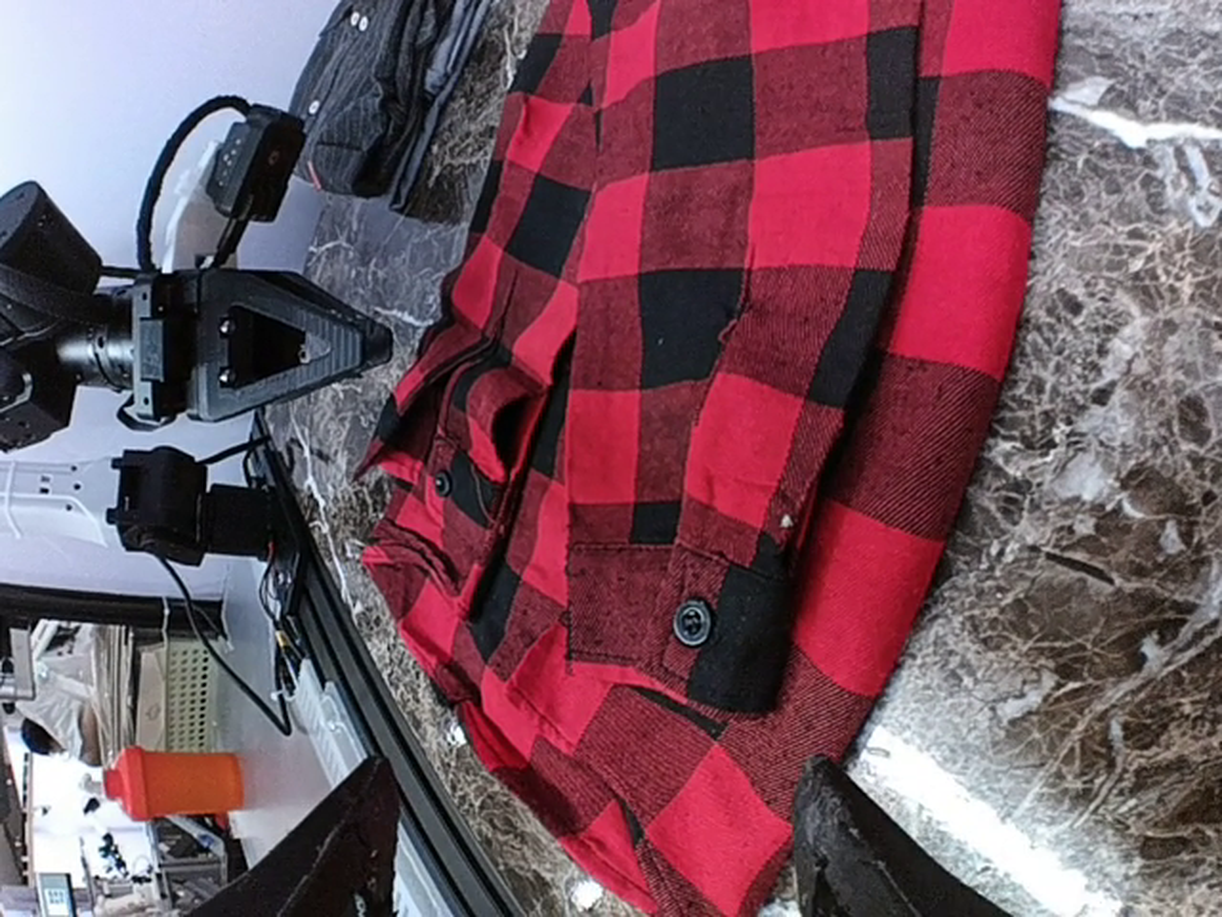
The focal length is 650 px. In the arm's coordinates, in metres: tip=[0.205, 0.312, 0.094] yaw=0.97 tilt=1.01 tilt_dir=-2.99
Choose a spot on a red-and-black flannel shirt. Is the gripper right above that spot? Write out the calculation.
Red-and-black flannel shirt: pixel (583, 491)
Where the gripper would land: (826, 718)
Gap right in the picture ~ -0.077 m
Gap up in the picture ~ 0.065 m
Picture right, in the arm's axes = (cos(yaw), sin(yaw)) = (cos(0.97), sin(0.97)) = (0.565, 0.825)
Picture up, in the arm's axes = (-sin(yaw), cos(yaw)) = (-0.825, 0.565)
Move = gap right * picture right + gap up * picture up = -0.077 * (0.565, 0.825) + 0.065 * (-0.825, 0.565) = (-0.097, -0.027) m
New position = tip + move = (0.205, 0.312) + (-0.097, -0.027) = (0.108, 0.285) m
Length of the move = sqrt((-0.097)**2 + (-0.027)**2) = 0.101 m
Lined up (within 0.02 m)? 0.101 >= 0.02, so no
